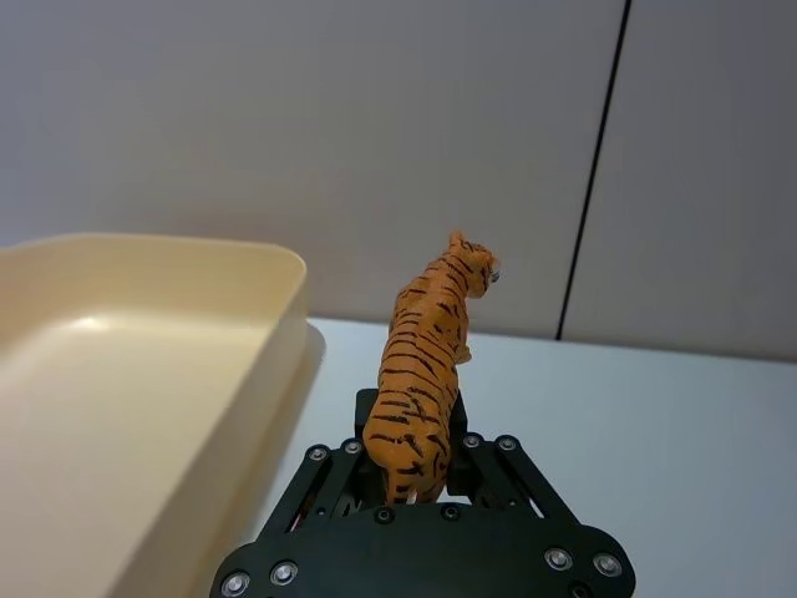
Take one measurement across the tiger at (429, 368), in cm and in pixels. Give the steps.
Physical size ~ 2.5 cm
Opposite edges: (381, 358), (457, 375)
Size in pixels = sqrt((457 - 381)**2 + (375 - 358)**2) = 78 px
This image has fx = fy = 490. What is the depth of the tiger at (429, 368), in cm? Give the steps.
Depth = focal length * physical size / size in pixels = 490 * 2.5 / 78 = 15.7 cm
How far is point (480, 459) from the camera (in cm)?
14.3
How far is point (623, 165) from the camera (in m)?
0.35
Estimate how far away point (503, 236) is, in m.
0.39
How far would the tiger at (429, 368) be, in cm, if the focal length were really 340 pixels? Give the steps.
Depth = focal length * physical size / size in pixels = 340 * 2.5 / 78 = 10.9 cm
